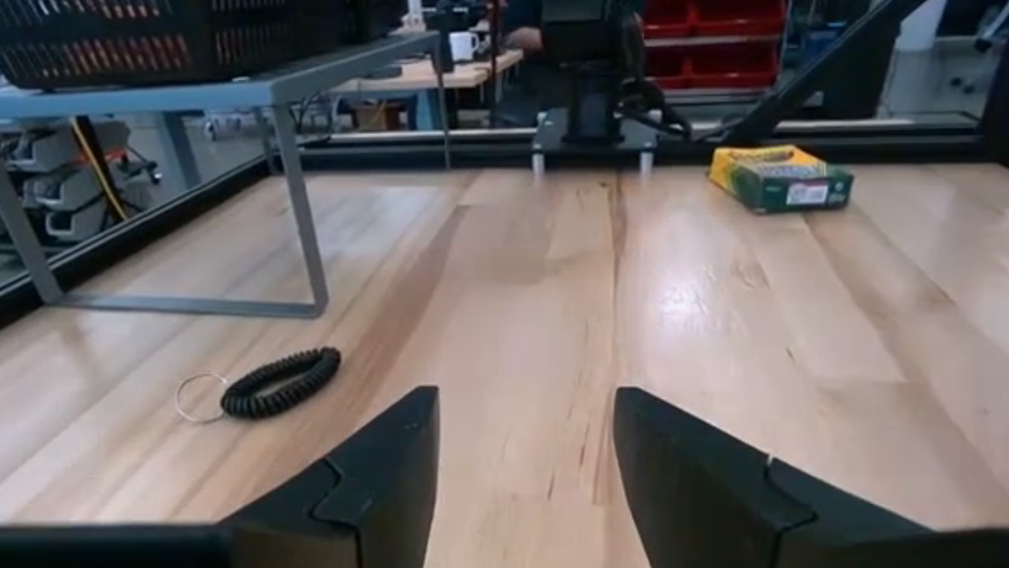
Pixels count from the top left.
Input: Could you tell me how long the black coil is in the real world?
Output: 0.06 meters
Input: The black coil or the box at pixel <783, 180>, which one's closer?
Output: The black coil
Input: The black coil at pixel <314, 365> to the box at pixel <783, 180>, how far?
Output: 0.37 meters
